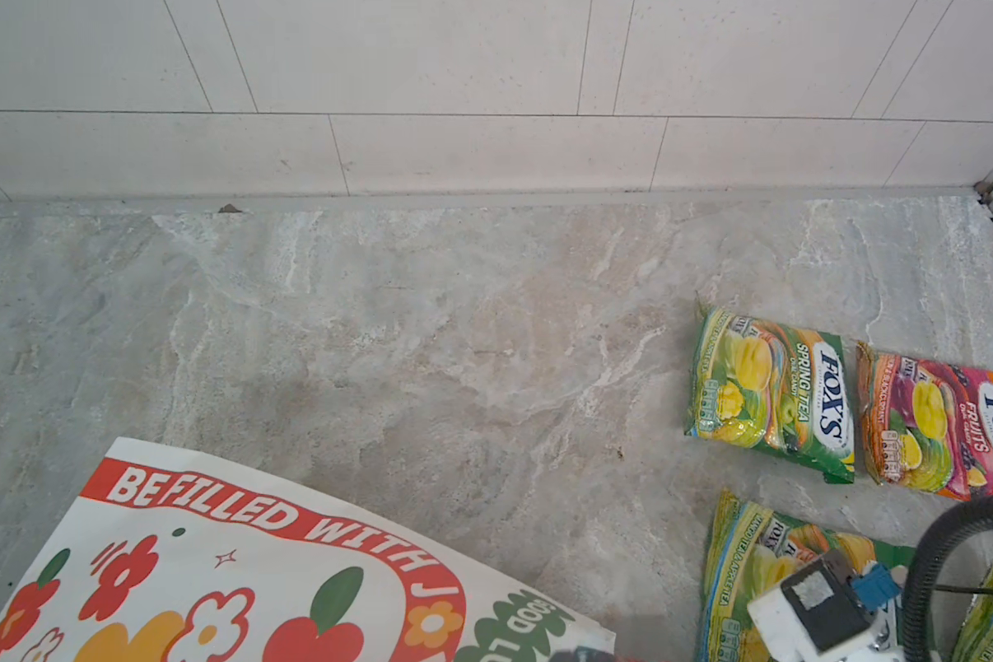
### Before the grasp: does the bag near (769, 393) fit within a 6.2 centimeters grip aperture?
Nope

